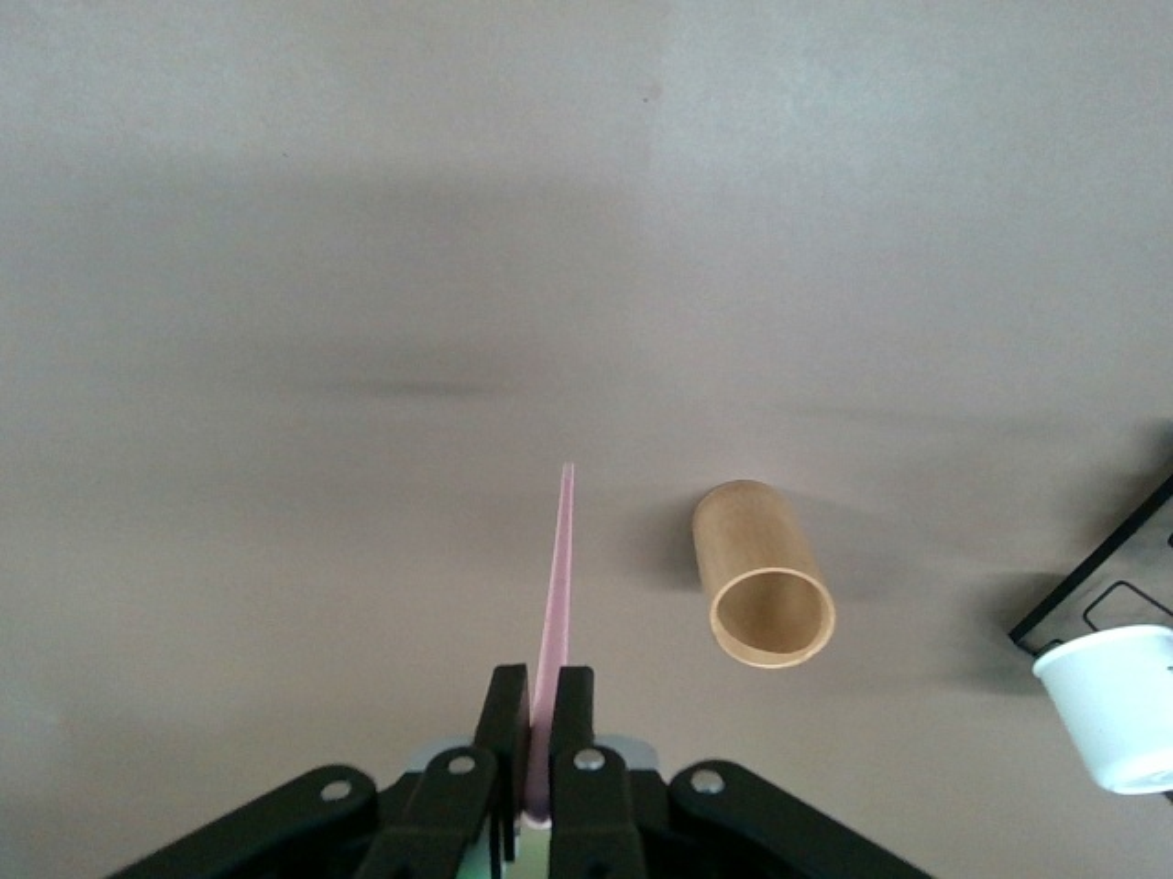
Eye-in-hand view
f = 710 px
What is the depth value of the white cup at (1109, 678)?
47.7 cm
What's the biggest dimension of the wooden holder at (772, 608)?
14.4 cm
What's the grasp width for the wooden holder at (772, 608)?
7.7 cm
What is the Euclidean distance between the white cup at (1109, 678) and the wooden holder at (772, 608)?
22.6 cm
